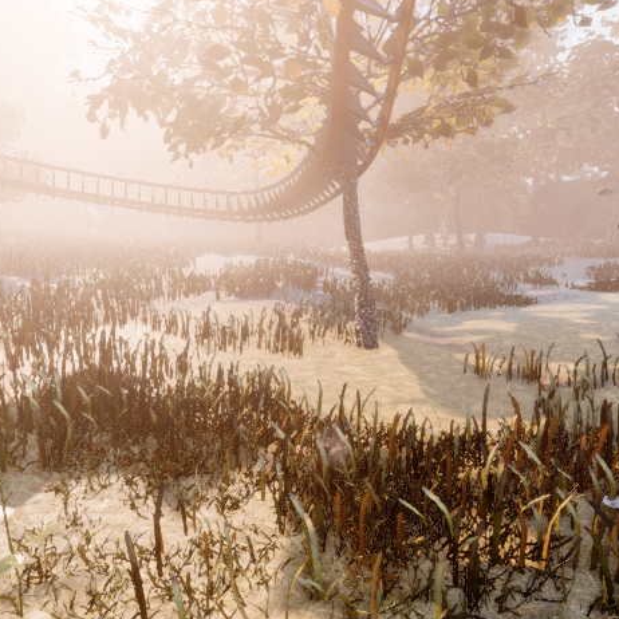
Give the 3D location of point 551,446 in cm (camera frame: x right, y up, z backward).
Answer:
(423, -245, -770)

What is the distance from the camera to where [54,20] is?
73.0m

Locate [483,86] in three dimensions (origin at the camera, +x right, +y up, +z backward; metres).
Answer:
(18.80, 24.22, -50.82)

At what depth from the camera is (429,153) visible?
5949 centimetres

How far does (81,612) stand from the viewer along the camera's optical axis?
181 inches

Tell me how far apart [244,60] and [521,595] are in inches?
457

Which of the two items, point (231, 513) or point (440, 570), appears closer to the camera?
point (440, 570)

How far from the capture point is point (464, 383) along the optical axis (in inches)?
490

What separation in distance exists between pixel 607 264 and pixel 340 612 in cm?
4550

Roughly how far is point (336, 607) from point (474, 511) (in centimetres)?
288

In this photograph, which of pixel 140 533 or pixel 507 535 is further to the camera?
pixel 140 533

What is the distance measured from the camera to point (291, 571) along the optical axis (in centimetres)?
528

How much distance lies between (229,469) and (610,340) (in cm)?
1453

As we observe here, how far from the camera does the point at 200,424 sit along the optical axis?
27.8 feet

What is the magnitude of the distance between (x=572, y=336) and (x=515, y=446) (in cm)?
1059

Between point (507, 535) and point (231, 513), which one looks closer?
point (507, 535)

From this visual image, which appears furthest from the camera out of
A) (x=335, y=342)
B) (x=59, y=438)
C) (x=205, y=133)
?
(x=335, y=342)

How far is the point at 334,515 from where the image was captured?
19.6 ft

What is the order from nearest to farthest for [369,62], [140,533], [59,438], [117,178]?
[140,533]
[59,438]
[369,62]
[117,178]

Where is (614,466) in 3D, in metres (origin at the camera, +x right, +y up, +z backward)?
(4.59, -2.42, -6.67)

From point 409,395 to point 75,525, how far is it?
828cm

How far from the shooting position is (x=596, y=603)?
444 centimetres

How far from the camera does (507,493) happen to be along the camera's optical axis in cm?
653
